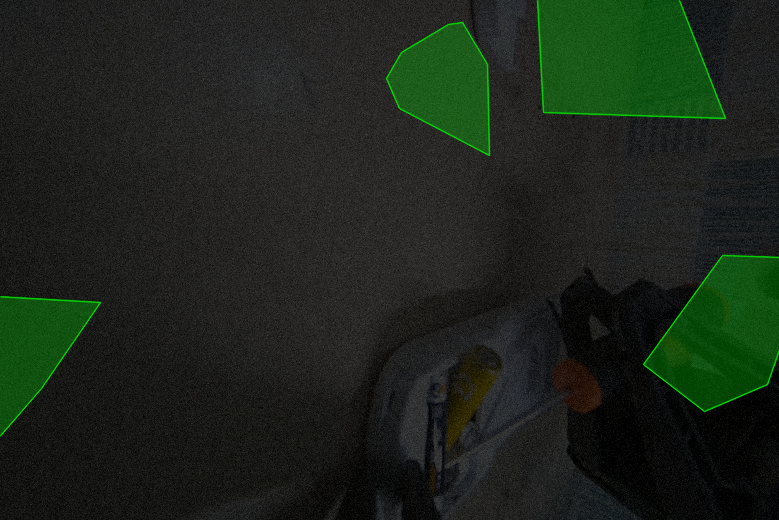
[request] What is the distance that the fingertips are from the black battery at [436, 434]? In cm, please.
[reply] About 1.9 centimeters
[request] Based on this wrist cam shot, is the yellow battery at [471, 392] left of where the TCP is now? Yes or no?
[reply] No
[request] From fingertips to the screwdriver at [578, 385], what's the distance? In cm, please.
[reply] About 8.1 centimeters
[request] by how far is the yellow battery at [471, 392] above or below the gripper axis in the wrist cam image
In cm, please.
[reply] Up 1.3 centimeters
